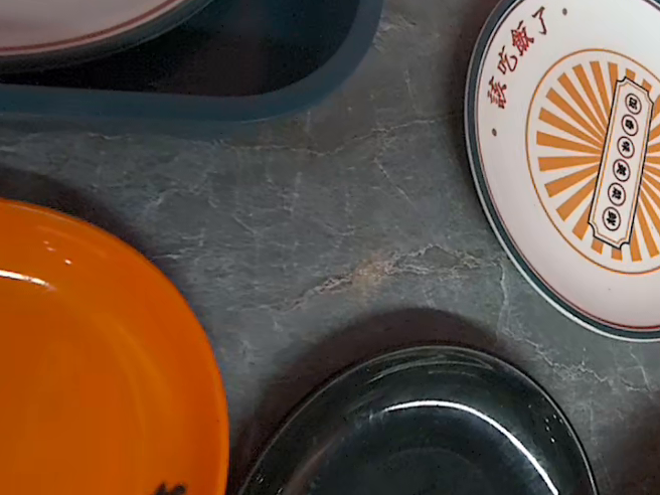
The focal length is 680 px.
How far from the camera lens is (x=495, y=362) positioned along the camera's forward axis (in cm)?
27.1

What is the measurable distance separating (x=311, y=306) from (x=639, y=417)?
163 millimetres

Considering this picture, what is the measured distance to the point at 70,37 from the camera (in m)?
0.247

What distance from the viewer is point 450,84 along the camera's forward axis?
12.17 inches

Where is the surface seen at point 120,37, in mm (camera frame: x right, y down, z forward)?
(-66, -67, 247)

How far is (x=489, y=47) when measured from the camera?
297 mm

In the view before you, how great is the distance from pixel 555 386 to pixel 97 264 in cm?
18.7

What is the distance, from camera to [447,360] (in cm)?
26.5

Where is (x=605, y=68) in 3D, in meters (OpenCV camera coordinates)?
(0.143, -0.087, 0.328)

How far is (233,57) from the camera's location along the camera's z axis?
0.279 m

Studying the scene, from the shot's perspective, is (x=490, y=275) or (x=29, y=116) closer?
(x=29, y=116)

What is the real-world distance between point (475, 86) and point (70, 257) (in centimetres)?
16.0

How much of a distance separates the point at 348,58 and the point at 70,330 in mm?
117

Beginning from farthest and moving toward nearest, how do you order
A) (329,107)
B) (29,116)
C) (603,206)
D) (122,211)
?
1. (603,206)
2. (329,107)
3. (122,211)
4. (29,116)

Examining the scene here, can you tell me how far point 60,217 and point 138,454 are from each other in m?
0.074

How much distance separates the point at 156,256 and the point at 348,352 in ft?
0.251

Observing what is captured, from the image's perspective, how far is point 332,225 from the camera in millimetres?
285

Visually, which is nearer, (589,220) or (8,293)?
(8,293)

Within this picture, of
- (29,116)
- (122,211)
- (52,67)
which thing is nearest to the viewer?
(29,116)

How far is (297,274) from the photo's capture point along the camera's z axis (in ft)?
0.916

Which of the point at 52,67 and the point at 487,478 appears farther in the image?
the point at 487,478

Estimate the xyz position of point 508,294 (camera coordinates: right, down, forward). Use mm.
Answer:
(80, 20, 301)

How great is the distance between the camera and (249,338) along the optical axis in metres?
0.271
